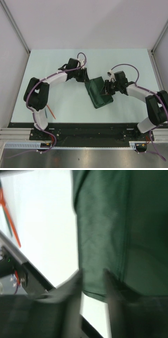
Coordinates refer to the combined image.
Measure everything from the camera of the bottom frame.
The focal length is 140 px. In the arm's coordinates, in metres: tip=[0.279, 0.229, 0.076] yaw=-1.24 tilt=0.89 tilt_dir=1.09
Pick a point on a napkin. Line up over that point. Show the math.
Napkin: at (149, 222)
Spot straight below the gripper: (120, 258)
Offset right in the picture: about 0.036 m
Offset up in the picture: about 0.049 m
Picture right, in the arm's axes = (cos(yaw), sin(yaw)) = (cos(-1.24), sin(-1.24)) = (0.325, -0.946)
Picture up, in the arm's axes = (-sin(yaw), cos(yaw)) = (0.946, 0.325)
Move = offset right * picture right + offset up * picture up = 0.036 * (0.325, -0.946) + 0.049 * (0.946, 0.325) = (0.058, -0.018) m
New position = tip + move = (0.279, 0.229) + (0.058, -0.018) = (0.337, 0.211) m
Length of the move = sqrt(0.058^2 + (-0.018)^2) = 0.061 m
Lined up before the move (within 0.02 m)? 0.061 >= 0.02, so no
